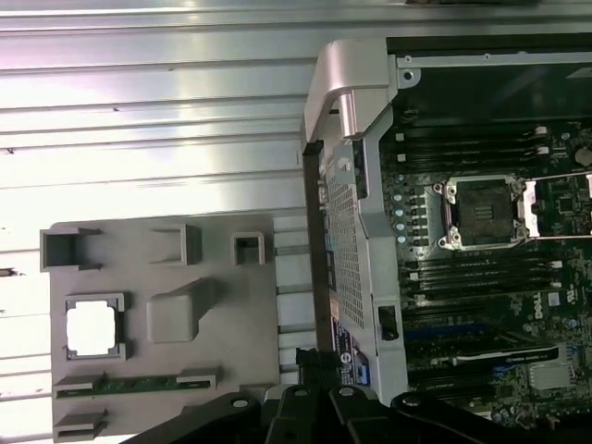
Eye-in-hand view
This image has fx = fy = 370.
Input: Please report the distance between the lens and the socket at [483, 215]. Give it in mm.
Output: The depth is 371 mm.
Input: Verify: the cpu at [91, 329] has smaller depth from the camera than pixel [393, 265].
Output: no
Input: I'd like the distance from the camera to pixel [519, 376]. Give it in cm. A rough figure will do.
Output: Approximately 37 cm.
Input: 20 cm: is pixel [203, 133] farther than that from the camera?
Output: yes
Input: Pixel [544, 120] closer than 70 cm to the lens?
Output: yes
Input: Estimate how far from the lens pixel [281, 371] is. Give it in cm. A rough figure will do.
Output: Maybe 37 cm.
